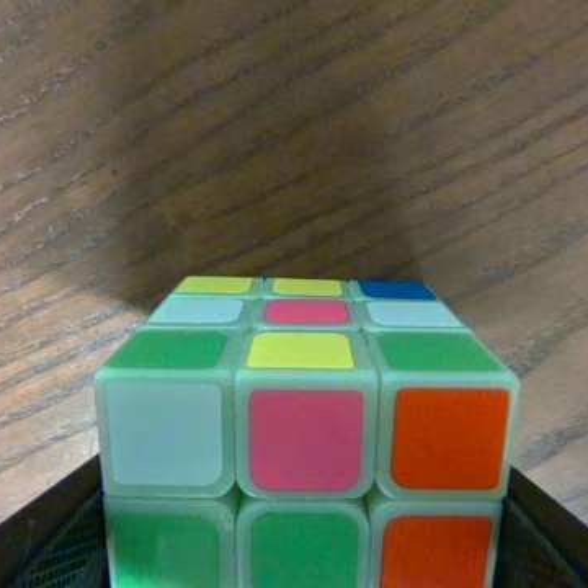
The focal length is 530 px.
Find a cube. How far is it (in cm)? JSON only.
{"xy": [165, 376], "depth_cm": 6.9}
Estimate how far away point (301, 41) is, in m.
0.11
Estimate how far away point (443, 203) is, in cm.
11.9
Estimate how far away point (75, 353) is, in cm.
12.7
